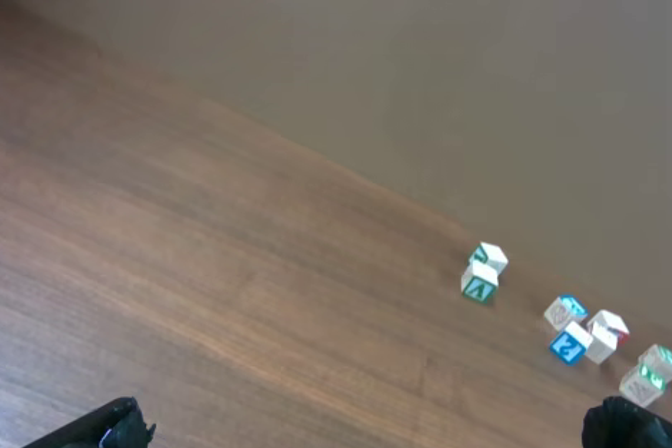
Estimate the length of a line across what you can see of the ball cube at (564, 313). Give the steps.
Actual span: about 4.2 cm
Edges: (552, 325), (578, 300)
Apparent span = sqrt((578 - 552)^2 + (325 - 300)^2) = 36 px
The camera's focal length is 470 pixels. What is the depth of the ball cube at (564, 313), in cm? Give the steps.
Distance = focal length * actual span / apparent span = 470 * 4.2 / 36 = 54.8 cm
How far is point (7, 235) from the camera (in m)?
0.32
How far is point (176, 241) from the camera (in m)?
0.38
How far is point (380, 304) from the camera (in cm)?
43.7
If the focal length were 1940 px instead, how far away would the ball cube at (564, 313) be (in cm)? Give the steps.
Distance = focal length * actual span / apparent span = 1940 * 4.2 / 36 = 226.3 cm
